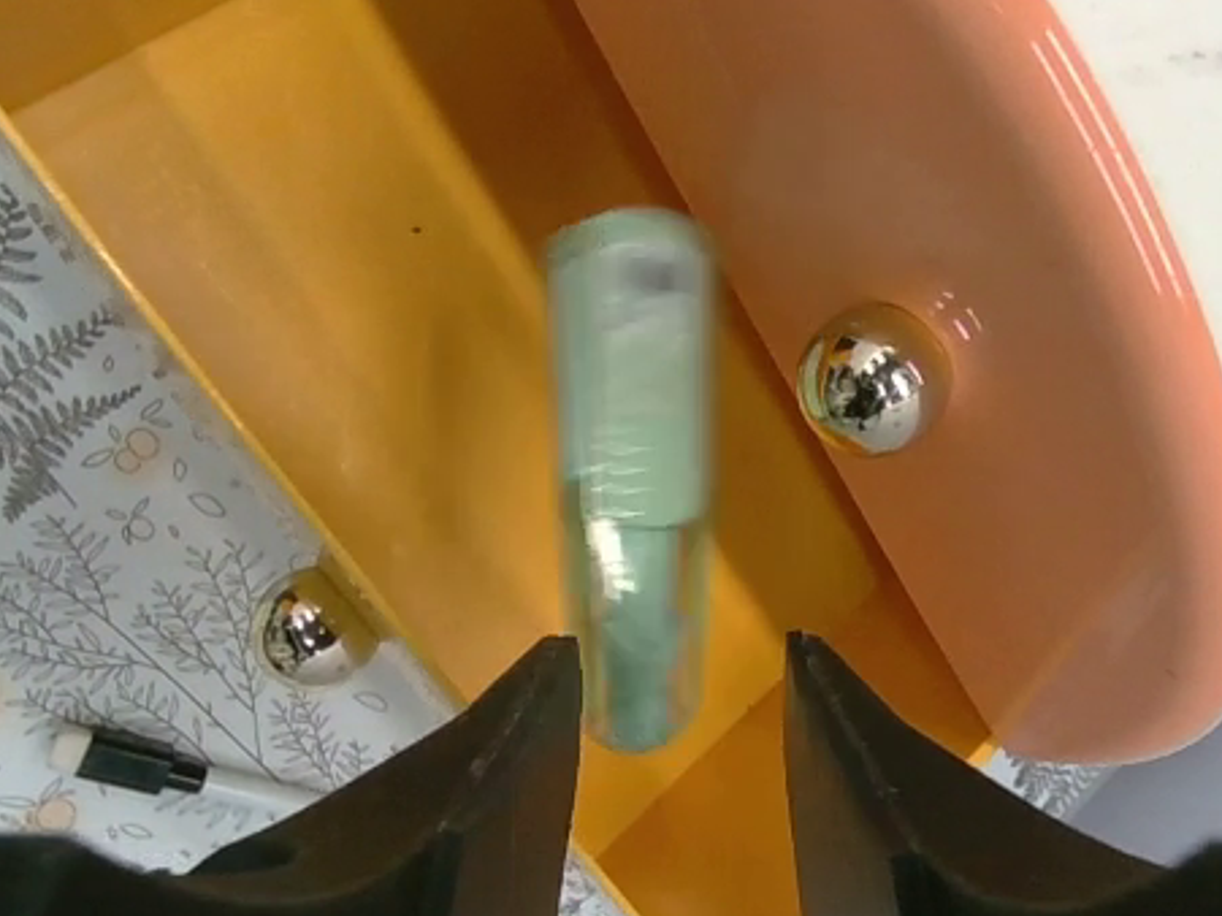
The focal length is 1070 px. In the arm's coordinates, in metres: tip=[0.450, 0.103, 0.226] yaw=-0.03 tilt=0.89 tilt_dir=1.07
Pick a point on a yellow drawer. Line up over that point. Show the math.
Yellow drawer: at (304, 88)
Spot straight below the gripper: (656, 645)
Offset right in the picture: about -0.029 m
Offset up in the picture: about 0.100 m
Picture right, in the arm's axes = (cos(yaw), sin(yaw)) = (cos(-0.03), sin(-0.03)) = (1.000, -0.030)
Picture up, in the arm's axes = (-sin(yaw), cos(yaw)) = (0.030, 1.000)
Move = offset right * picture right + offset up * picture up = -0.029 * (1.000, -0.030) + 0.100 * (0.030, 1.000) = (-0.026, 0.101) m
Goal = tip + move = (0.450, 0.103) + (-0.026, 0.101) = (0.424, 0.204) m
Length of the move = sqrt((-0.026)^2 + 0.101^2) = 0.104 m
Lined up already (within 0.02 m)? 0.104 >= 0.02, so no
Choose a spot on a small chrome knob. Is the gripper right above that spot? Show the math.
Small chrome knob: at (871, 378)
Spot straight below the gripper: (656, 645)
Offset right in the picture: about 0.030 m
Offset up in the picture: about 0.039 m
Picture right, in the arm's axes = (cos(yaw), sin(yaw)) = (cos(-0.03), sin(-0.03)) = (1.000, -0.030)
Picture up, in the arm's axes = (-sin(yaw), cos(yaw)) = (0.030, 1.000)
Move = offset right * picture right + offset up * picture up = 0.030 * (1.000, -0.030) + 0.039 * (0.030, 1.000) = (0.031, 0.038) m
Goal = tip + move = (0.450, 0.103) + (0.031, 0.038) = (0.481, 0.141) m
Length of the move = sqrt(0.031^2 + 0.038^2) = 0.049 m
Lined up (within 0.02 m)? 0.049 >= 0.02, so no
